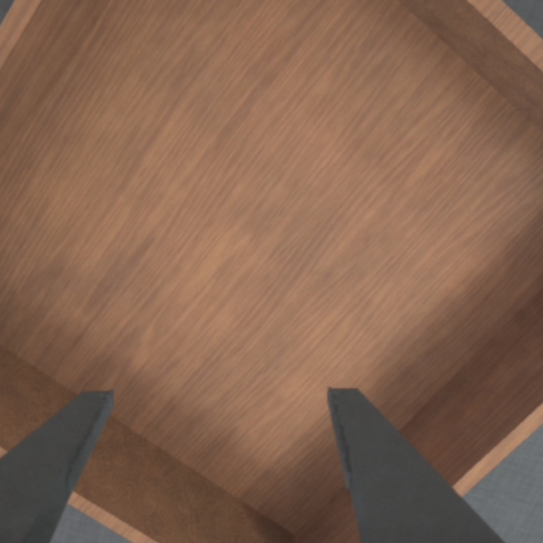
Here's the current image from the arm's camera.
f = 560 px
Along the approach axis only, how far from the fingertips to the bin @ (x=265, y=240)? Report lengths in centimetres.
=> 17.5 centimetres
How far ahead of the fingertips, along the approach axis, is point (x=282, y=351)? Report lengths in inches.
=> 6.9 inches
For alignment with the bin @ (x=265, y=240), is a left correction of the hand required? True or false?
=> False
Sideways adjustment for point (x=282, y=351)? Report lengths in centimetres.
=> Right by 2.3 centimetres
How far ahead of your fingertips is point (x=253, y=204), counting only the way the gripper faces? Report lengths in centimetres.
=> 17.5 centimetres
